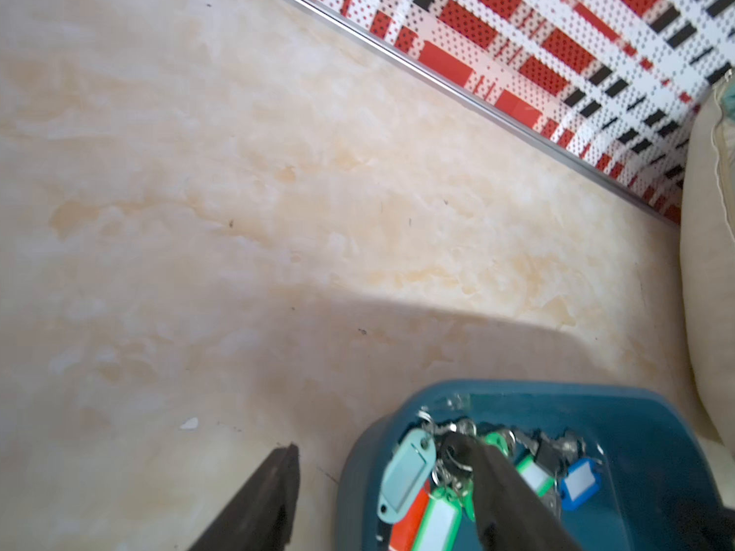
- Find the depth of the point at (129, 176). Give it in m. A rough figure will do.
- I'd estimate 0.19m.
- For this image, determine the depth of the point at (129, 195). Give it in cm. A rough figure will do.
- 18cm from the camera.
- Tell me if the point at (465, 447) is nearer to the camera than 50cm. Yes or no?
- Yes.
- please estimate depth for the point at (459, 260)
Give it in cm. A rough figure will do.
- Roughly 27cm.
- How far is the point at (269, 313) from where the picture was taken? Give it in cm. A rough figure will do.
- The point at (269, 313) sits about 19cm away.
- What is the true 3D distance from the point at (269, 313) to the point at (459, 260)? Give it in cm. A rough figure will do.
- 15cm
